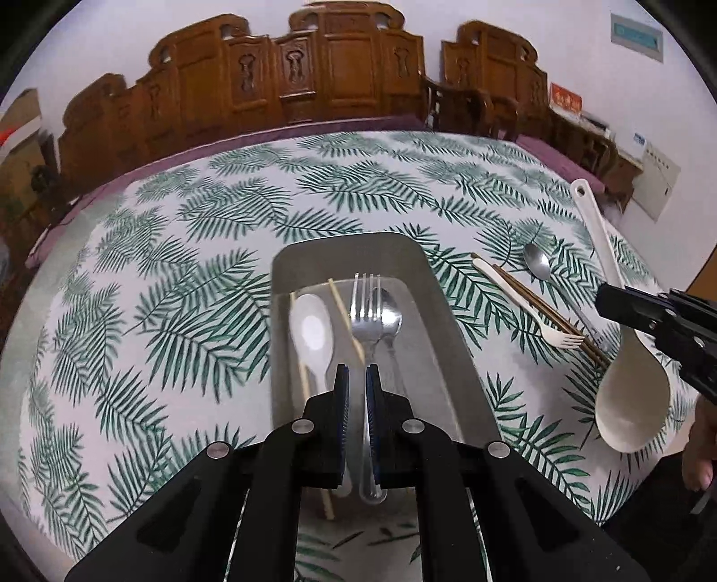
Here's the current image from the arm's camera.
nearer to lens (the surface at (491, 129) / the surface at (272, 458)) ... surface at (272, 458)
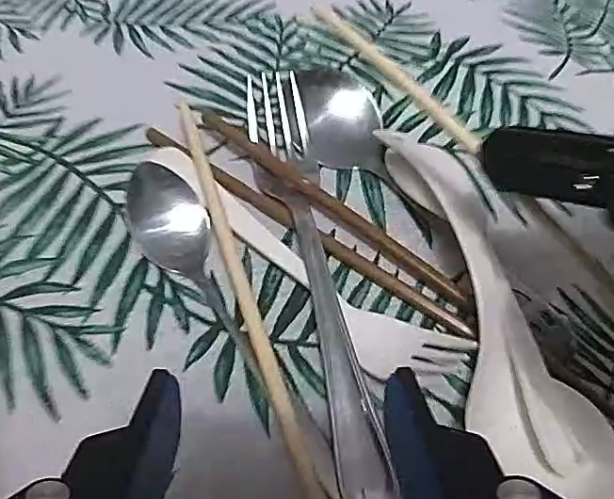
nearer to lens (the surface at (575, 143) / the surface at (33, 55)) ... surface at (575, 143)
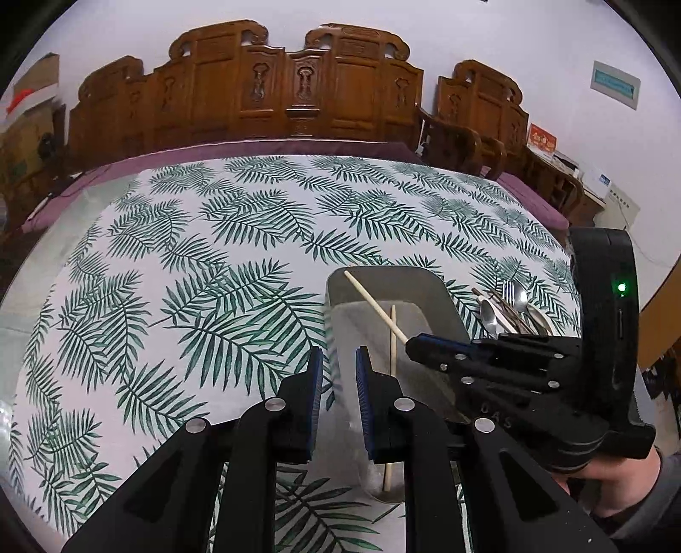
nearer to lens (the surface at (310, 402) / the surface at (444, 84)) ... surface at (310, 402)
